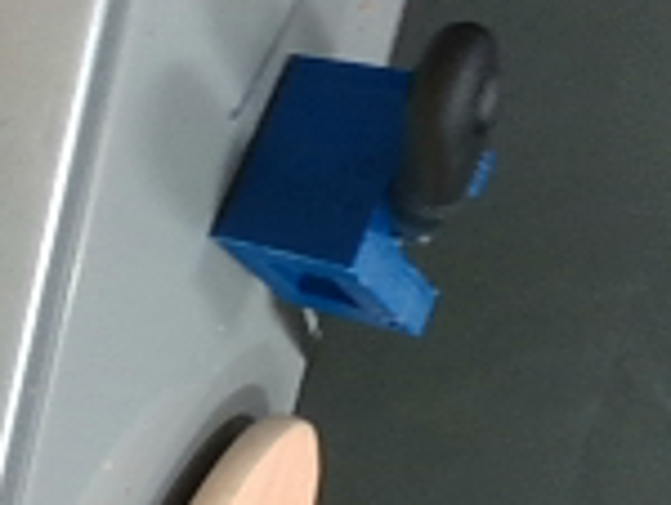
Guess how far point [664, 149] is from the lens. approx. 53.9 centimetres
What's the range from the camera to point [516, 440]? approx. 56.1 centimetres
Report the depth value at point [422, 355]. approx. 57.3 centimetres
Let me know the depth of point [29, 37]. approx. 24.2 centimetres
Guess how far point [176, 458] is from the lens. approx. 34.2 centimetres
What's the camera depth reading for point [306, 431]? approx. 38.1 centimetres
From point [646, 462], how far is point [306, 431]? approx. 21.0 centimetres
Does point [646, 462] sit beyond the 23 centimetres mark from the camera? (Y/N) Y
